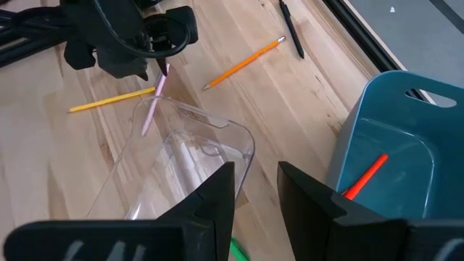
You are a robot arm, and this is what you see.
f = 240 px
Query: What forward advance puts the fingertips level with the red-orange pen seen at (366, 177)?
Result: 22.7 centimetres
Query: Should you shift left or right to be lined up with the red-orange pen seen at (366, 177)?
Result: right
Query: Homework: in the wrist camera image, how far above or below the gripper axis is the red-orange pen seen at (366, 177)?
Result: 14.5 centimetres down
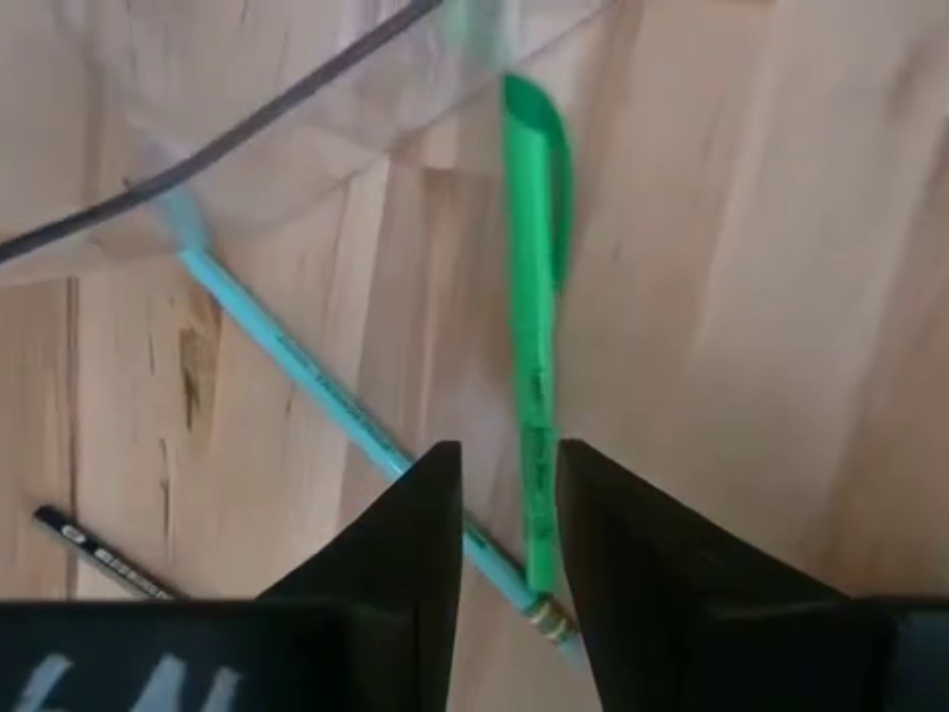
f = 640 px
Query: What forward advance puts the fingertips level with the pale teal pencil seen at (323, 396)?
Result: 7.4 centimetres
Query: Should you shift left or right to be lined up with the pale teal pencil seen at (323, 396)?
Result: left
Query: Homework: in the wrist camera image, how far above or below the gripper axis is the green pen seen at (532, 297)?
Result: 1.1 centimetres up
